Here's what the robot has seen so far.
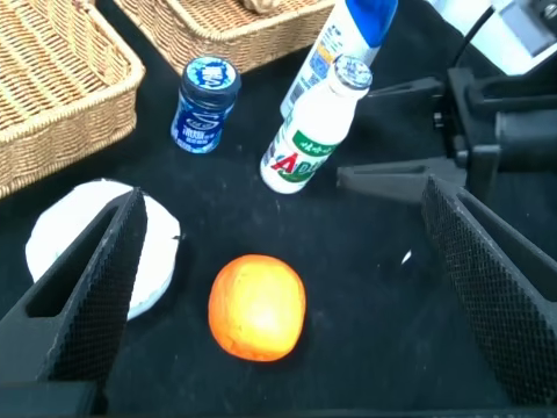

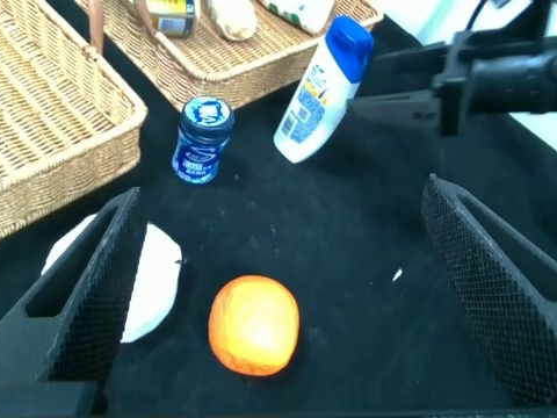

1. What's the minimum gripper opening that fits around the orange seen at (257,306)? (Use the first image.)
The true width of the orange seen at (257,306) is 6.9 cm.
